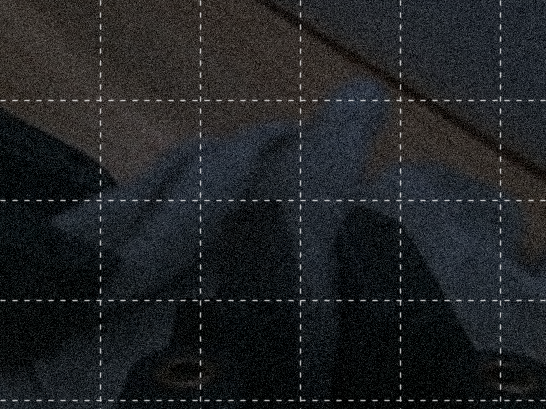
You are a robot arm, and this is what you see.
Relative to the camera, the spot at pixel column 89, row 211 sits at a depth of 10.4 cm.
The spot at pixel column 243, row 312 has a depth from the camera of 7.6 cm.
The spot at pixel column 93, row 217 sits 10.3 cm from the camera.
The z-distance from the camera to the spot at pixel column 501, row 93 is 15.8 cm.
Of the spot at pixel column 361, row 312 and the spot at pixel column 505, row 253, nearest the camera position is the spot at pixel column 361, row 312.
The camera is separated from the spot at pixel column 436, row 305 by 7.7 cm.
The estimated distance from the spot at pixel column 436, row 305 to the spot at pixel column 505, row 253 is 6.7 cm.
